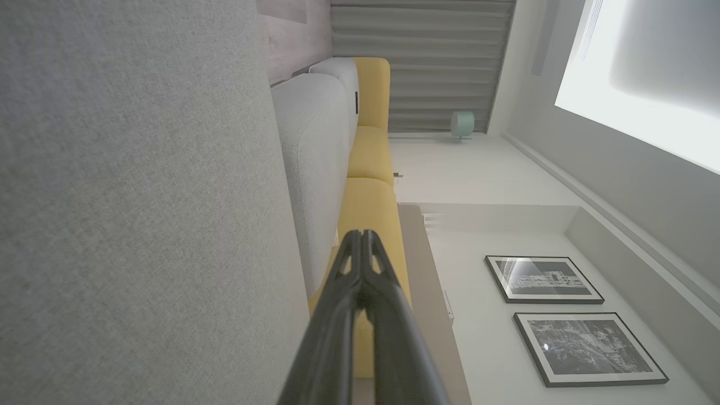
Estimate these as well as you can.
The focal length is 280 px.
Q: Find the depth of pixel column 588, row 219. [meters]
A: About 2.012 m.
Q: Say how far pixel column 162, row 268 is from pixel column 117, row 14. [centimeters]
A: About 13.7 cm.
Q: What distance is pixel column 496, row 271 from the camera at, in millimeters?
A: About 1852 mm.
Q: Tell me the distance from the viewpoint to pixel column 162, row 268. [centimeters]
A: About 16.3 cm.
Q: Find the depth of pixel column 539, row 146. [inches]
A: About 118.2 in.
